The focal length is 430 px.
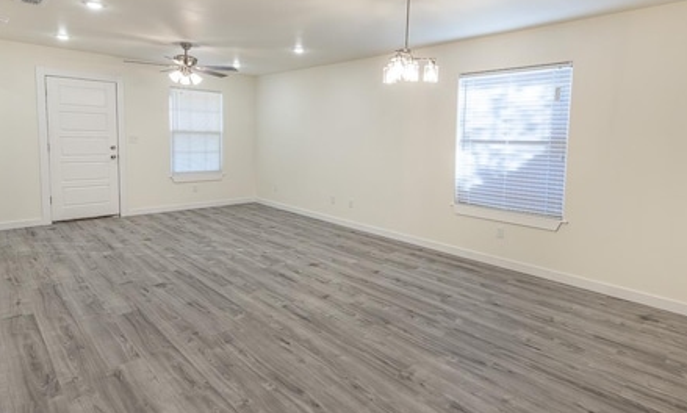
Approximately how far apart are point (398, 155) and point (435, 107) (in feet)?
2.66

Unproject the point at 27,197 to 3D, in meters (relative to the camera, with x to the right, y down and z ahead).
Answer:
(-4.39, -0.12, 5.58)

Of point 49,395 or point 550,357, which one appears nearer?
point 49,395

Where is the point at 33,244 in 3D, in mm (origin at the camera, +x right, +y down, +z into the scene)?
(-3713, 457, 4836)

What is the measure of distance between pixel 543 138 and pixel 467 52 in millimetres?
1304

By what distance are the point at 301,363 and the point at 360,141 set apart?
4088mm

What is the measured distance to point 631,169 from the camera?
3.90 meters

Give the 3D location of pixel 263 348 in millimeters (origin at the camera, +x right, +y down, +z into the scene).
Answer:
(-533, 925, 2790)

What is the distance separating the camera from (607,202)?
4.05 m

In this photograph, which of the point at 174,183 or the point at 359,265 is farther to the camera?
the point at 174,183

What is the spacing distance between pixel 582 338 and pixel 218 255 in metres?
3.49

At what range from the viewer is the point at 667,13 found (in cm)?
363

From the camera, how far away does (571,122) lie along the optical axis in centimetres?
418

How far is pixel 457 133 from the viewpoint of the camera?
503 centimetres

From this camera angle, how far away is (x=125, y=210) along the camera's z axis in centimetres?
664

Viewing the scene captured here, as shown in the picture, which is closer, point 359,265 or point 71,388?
point 71,388

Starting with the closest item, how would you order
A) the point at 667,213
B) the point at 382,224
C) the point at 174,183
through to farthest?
the point at 667,213, the point at 382,224, the point at 174,183

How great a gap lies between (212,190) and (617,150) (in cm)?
617

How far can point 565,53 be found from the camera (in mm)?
4166

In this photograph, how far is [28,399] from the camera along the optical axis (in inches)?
83.2

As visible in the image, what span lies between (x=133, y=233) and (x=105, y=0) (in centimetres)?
309

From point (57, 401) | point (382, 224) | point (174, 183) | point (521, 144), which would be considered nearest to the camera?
point (57, 401)

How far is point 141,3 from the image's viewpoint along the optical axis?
358 cm
